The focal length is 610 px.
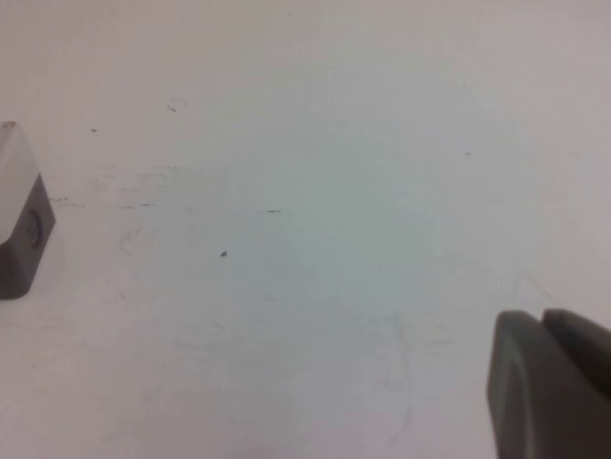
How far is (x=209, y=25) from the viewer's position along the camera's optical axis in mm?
610

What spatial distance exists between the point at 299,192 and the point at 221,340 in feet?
0.42

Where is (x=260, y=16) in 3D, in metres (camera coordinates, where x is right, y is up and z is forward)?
(-0.046, 0.217, 0.627)

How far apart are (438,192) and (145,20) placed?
0.39m

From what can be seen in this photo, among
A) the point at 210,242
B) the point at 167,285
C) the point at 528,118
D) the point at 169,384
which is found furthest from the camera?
the point at 528,118

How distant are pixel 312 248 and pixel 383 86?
21.0 centimetres

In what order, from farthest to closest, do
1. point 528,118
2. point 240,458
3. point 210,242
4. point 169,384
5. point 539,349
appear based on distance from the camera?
point 528,118 → point 210,242 → point 169,384 → point 240,458 → point 539,349

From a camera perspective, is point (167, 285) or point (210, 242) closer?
point (167, 285)

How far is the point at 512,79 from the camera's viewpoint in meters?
0.50

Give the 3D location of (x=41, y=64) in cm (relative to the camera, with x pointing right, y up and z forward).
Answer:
(-23.4, 14.7, 54.8)

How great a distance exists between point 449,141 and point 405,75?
0.360 ft

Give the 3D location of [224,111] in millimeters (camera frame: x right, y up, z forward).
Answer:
(-63, 91, 474)

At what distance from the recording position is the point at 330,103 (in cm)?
48.0

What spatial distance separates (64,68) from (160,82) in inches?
3.72

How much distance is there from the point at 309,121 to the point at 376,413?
0.26 m

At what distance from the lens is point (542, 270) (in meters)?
0.33

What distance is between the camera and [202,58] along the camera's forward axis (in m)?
0.55

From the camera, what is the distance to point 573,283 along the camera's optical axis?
31.7 centimetres

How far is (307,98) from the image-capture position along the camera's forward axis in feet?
1.60

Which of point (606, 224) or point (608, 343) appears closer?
point (608, 343)

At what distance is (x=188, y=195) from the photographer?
38.9cm

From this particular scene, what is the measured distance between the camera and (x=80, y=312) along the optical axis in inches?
12.26

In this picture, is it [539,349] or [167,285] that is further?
[167,285]
